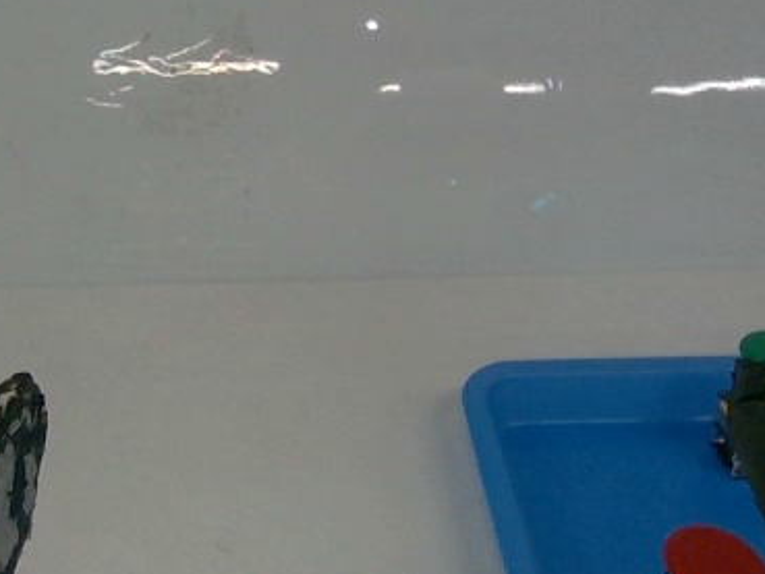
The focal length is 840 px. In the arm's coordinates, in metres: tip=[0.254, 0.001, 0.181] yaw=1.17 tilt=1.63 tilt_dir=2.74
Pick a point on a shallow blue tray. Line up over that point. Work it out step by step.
Shallow blue tray: pixel (600, 461)
Where the gripper would land: below the picture
Gap right in the picture ≈ 0.141 m
Gap up in the picture ≈ 0.265 m
Picture right, in the arm's axes = (cos(yaw), sin(yaw)) = (cos(1.17), sin(1.17)) = (0.390, 0.921)
Picture up, in the arm's axes = (-sin(yaw), cos(yaw)) = (-0.921, 0.390)
Move = gap right × picture right + gap up × picture up = 0.141 × (0.390, 0.921) + 0.265 × (-0.921, 0.390) = (-0.189, 0.233) m
Target = tip + move = (0.254, 0.001) + (-0.189, 0.233) = (0.065, 0.234) m
Distance to move = √((-0.189)² + 0.233²) = 0.300 m
Lined up already (within 0.02 m)? 0.300 ≥ 0.02, so no
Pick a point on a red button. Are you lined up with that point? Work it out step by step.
Red button: pixel (701, 572)
Where the gripper would land: below the picture
Gap right in the picture ≈ 0.132 m
Gap up in the picture ≈ 0.137 m
Picture right, in the arm's axes = (cos(yaw), sin(yaw)) = (cos(1.17), sin(1.17)) = (0.390, 0.921)
Picture up, in the arm's axes = (-sin(yaw), cos(yaw)) = (-0.921, 0.390)
Move = gap right × picture right + gap up × picture up = 0.132 × (0.390, 0.921) + 0.137 × (-0.921, 0.390) = (-0.075, 0.175) m
Target = tip + move = (0.254, 0.001) + (-0.075, 0.175) = (0.179, 0.176) m
Distance to move = √((-0.075)² + 0.175²) = 0.190 m
Lined up (within 0.02 m)? 0.190 ≥ 0.02, so no
